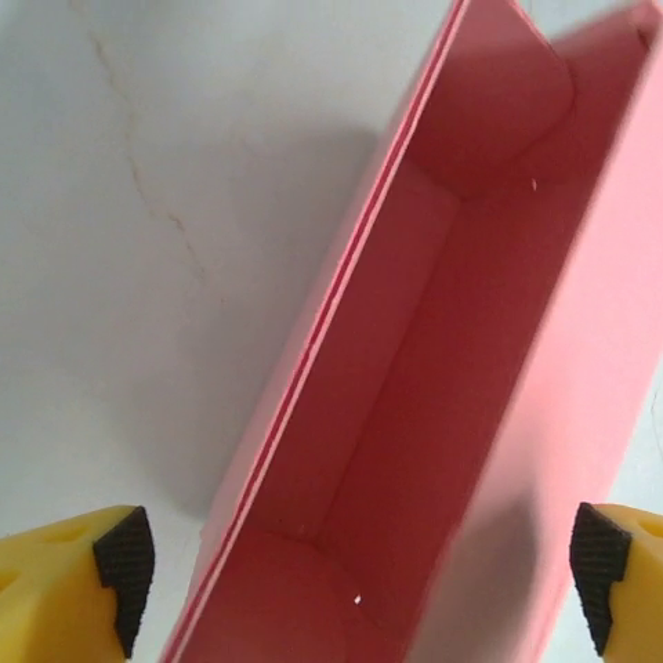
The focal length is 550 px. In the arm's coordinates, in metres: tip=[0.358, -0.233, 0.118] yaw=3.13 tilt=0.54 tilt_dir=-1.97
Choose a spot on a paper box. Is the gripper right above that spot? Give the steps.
Paper box: pixel (361, 477)
Spot straight below the gripper: (299, 442)
Error right in the image ≈ 0.019 m
Error up in the image ≈ -0.010 m
Image right, in the arm's axes = (cos(yaw), sin(yaw)) = (cos(3.13), sin(3.13)) = (-1.000, 0.012)
Image up, in the arm's axes = (-sin(yaw), cos(yaw)) = (-0.012, -1.000)
Move = error right × image right + error up × image up = 0.019 × (-1.000, 0.012) + (-0.010) × (-0.012, -1.000) = (-0.019, 0.010) m
Goal = tip + move = (0.358, -0.233) + (-0.019, 0.010) = (0.339, -0.223) m
Length of the move = √((-0.019)² + 0.010²) = 0.021 m
Lined up (within 0.02 m)? 0.021 ≥ 0.02, so no
